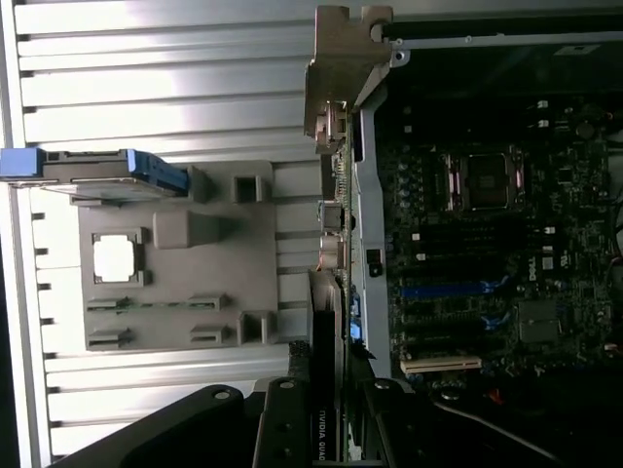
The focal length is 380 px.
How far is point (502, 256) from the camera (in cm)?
42.4
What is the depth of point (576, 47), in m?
0.30
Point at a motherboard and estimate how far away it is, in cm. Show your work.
Position in the image: (502, 251)
Opposite edges: (492, 99), (513, 375)
Span in pixels = sqrt((513 - 492)^2 + (375 - 99)^2) = 277 px
Real span ≈ 30.7 cm
Distance from the camera = focal length * real span / span in pixels = 380 * 30.7 / 277 = 42.1 cm
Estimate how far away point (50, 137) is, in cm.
43.2
